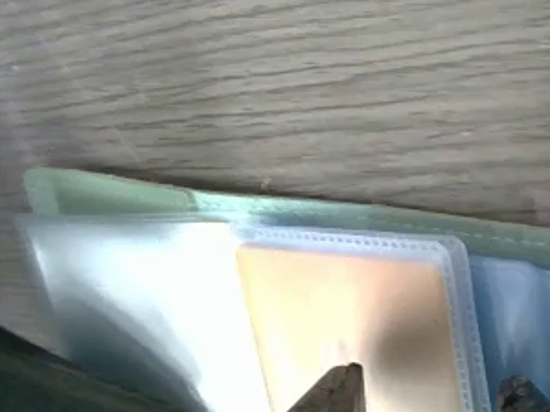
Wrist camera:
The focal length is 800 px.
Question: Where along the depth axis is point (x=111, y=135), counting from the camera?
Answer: Depth: 205 mm.

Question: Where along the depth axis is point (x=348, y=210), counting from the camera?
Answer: Depth: 161 mm.

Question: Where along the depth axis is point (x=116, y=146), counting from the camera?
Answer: Depth: 205 mm.

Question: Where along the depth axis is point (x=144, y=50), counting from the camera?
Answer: Depth: 188 mm.

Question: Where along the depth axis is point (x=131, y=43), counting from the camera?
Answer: Depth: 191 mm.

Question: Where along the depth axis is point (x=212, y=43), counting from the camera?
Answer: Depth: 175 mm.

